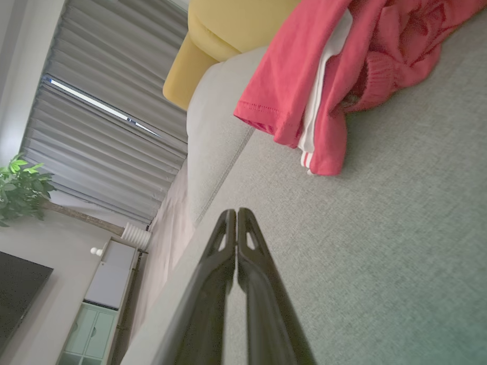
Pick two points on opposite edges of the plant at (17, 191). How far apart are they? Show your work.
Physical size ≈ 79.5 cm
Opposite edges: (4, 226), (29, 162)
Size in the image = √((29 − 4)² + (226 − 162)²) = 69 px
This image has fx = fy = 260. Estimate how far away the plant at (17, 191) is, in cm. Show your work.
Distance from the camera = focal length × physical size ÷ size in the image = 260 × 79.5 ÷ 69 = 299.6 cm
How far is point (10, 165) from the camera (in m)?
2.954
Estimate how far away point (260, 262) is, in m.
0.077
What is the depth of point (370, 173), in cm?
17.4
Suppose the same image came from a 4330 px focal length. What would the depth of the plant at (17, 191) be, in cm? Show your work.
Distance from the camera = focal length × physical size ÷ size in the image = 4330 × 79.5 ÷ 69 = 4988.9 cm
